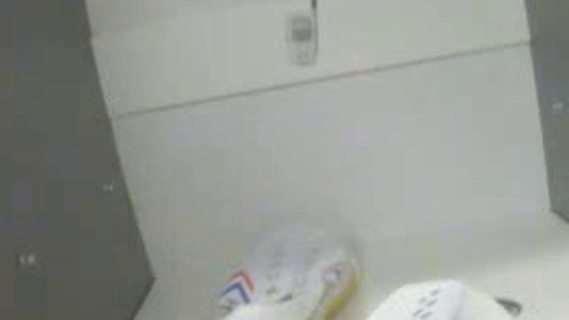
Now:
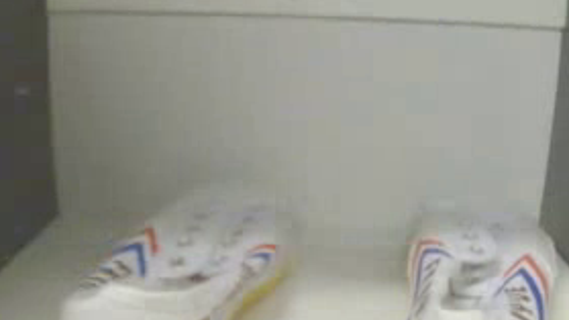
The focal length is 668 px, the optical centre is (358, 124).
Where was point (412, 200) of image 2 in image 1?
[442, 205]
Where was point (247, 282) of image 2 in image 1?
[330, 291]
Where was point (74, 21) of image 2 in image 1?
[133, 122]
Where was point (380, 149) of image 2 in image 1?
[408, 172]
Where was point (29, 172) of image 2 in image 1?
[129, 244]
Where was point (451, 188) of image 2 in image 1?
[470, 189]
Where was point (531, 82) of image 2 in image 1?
[516, 93]
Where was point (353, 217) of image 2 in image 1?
[400, 230]
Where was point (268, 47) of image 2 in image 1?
[297, 108]
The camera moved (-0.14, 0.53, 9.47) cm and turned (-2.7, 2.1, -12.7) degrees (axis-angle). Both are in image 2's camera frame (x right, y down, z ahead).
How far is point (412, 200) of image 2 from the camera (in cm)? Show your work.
Same point in image 1: (442, 205)
Lens distortion: too large to triangulate
Estimated depth ≈ 45.1 cm
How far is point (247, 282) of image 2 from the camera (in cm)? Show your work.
Same point in image 1: (330, 291)
Lens distortion: too large to triangulate
Estimated depth ≈ 29.1 cm
